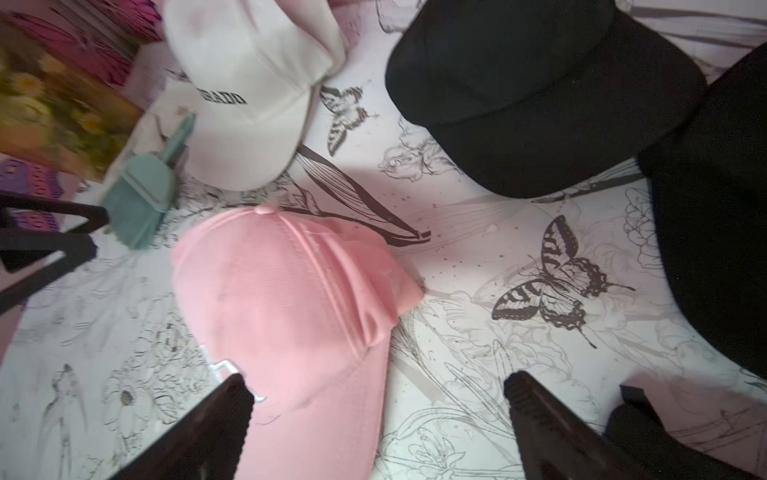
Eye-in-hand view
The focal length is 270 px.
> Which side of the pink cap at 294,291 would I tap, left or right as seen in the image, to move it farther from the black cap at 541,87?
right
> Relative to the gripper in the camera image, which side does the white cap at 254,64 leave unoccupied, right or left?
right
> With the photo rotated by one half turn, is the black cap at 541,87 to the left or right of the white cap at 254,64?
left
